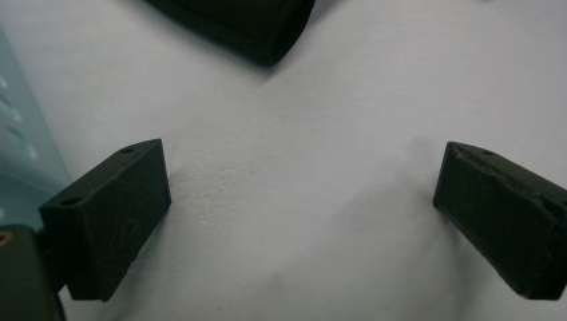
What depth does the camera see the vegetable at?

I don't see any vegetable in this image.

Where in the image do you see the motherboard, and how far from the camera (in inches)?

I can't find the motherboard in this picture.

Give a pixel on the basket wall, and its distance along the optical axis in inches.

[20, 154], 3.2 inches

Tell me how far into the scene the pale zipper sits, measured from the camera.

The camera can't see the pale zipper from here.

